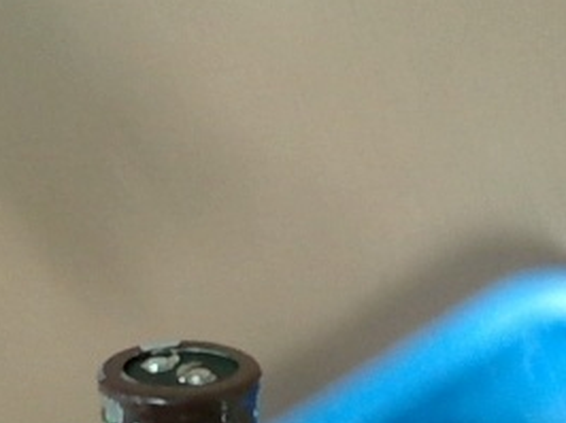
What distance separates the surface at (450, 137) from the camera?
Depth: 29.1 centimetres.

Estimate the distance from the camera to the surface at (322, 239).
29.9 centimetres or so.

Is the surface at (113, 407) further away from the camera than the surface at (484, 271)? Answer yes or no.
No

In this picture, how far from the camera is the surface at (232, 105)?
The depth is 29.6 centimetres.

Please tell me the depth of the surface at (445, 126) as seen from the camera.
Looks like 29.1 centimetres.

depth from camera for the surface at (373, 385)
It's about 26.7 centimetres away.

